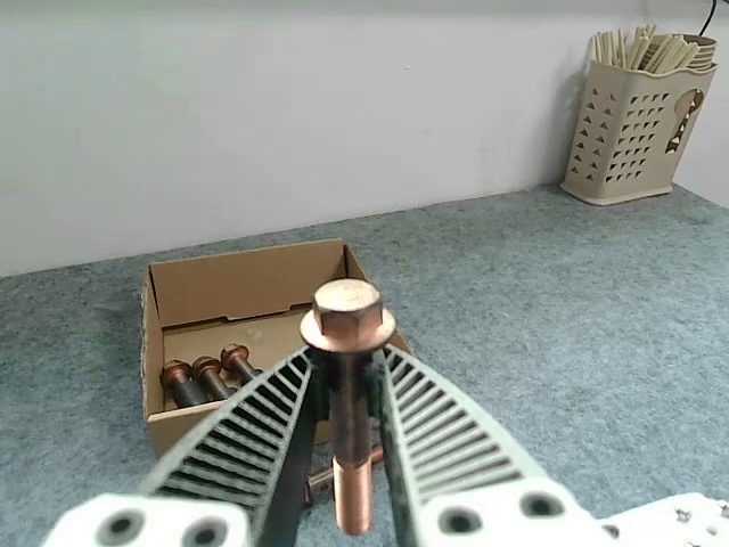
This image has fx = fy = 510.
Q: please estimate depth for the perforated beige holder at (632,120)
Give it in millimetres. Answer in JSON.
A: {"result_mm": 585}
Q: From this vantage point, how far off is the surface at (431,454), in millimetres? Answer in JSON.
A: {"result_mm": 89}
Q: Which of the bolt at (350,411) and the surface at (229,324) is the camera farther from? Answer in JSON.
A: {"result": "surface at (229,324)"}
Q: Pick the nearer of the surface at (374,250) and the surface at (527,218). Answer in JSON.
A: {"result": "surface at (374,250)"}
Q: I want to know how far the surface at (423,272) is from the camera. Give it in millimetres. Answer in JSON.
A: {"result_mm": 488}
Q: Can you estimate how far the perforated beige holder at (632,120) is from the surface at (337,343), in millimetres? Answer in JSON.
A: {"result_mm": 595}
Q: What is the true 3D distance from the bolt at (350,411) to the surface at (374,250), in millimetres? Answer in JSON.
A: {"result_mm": 399}
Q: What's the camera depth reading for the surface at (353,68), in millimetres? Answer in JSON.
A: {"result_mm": 493}
